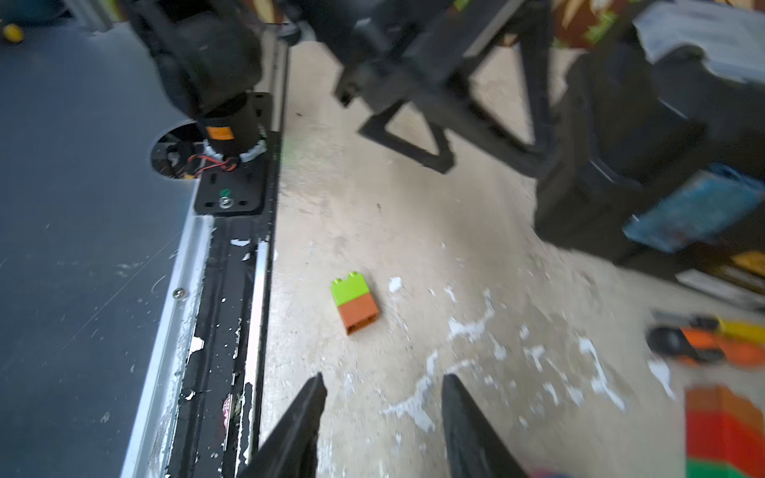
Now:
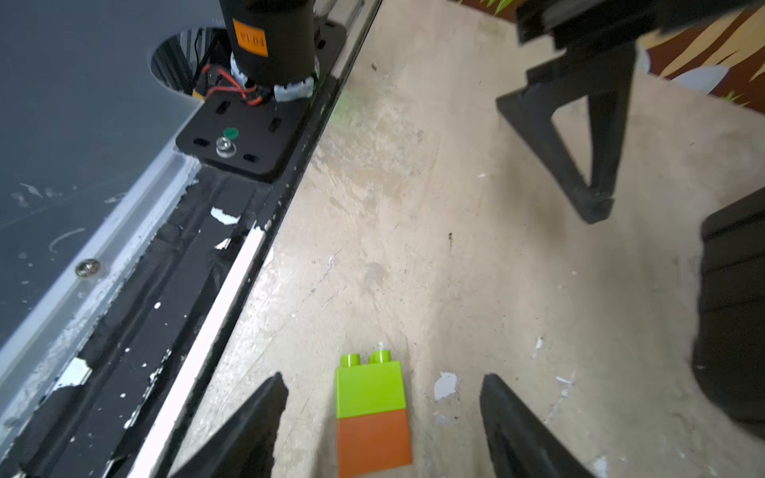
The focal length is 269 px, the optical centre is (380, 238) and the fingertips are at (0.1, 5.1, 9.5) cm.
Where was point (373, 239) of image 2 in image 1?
[332, 224]
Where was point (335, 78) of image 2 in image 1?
[275, 131]
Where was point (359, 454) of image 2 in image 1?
[354, 318]
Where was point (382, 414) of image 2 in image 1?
[359, 297]
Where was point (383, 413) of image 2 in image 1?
[360, 296]
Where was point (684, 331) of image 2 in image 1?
[527, 210]
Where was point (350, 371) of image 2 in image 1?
[337, 285]
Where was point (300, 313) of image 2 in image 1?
[304, 276]
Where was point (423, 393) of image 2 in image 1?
[383, 291]
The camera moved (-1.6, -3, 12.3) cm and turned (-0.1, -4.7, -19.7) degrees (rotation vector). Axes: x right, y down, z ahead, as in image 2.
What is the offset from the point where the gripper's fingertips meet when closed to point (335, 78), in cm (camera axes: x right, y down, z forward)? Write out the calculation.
Match in image 1: (275, 131)
Lens distortion: small
Without the rotation = (275, 131) rotated by (0.1, 4.7, 19.7) degrees = (340, 108)
Disparity in y = 108 − 78 = 30 px
Pixels from centre = 108 − 238 = -130 px
Depth = (focal length × move down − pixels from centre × move ahead) ÷ disparity = (269 × (-3) − (-130) × 12.3) ÷ 30 = (-807 − (-1599)) ÷ 30 = 792 ÷ 30 = 26.4 cm
Right of the camera ≈ -4.4 cm
Down from the camera ≈ -14.6 cm
Offset = (right, down, depth) − fingertips = (-4.4, -14.6, 26.4) − (0.1, 5.1, 9.5) = (-4.5, -19.7, 16.9) cm
Would the fingertips close on that exact spot? no
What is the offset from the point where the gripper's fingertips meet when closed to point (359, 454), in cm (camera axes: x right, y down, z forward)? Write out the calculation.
Match in image 1: (354, 318)
Lens distortion: small
Without the rotation = (354, 318) rotated by (0.1, 4.7, 19.7) degrees = (351, 307)
Disparity in y = 307 − 454 = -147 px
Pixels from centre = 307 − 238 = 69 px
Depth = (focal length × move down − pixels from centre × move ahead) ÷ disparity = (269 × (-3) − 69 × 12.3) ÷ (-147) = (-807 − 848.7) ÷ (-147) = -1655.7 ÷ (-147) = 11.3 cm
Right of the camera ≈ -0.9 cm
Down from the camera ≈ 8.5 cm
Offset = (right, down, depth) − fingertips = (-0.9, 8.5, 11.3) − (0.1, 5.1, 9.5) = (-1.0, 3.4, 1.8) cm
Would the fingertips close on that exact spot? no
